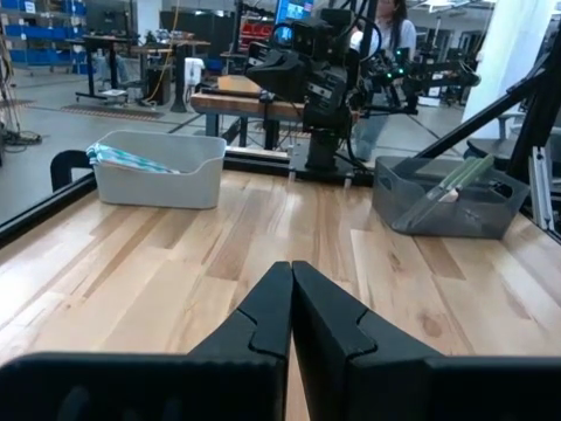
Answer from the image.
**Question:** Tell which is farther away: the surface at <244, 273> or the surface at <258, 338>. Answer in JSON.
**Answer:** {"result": "surface at <244, 273>"}

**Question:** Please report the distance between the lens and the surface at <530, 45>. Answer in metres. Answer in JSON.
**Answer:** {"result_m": 4.372}

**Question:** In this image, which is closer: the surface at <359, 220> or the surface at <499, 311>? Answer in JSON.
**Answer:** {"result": "surface at <499, 311>"}

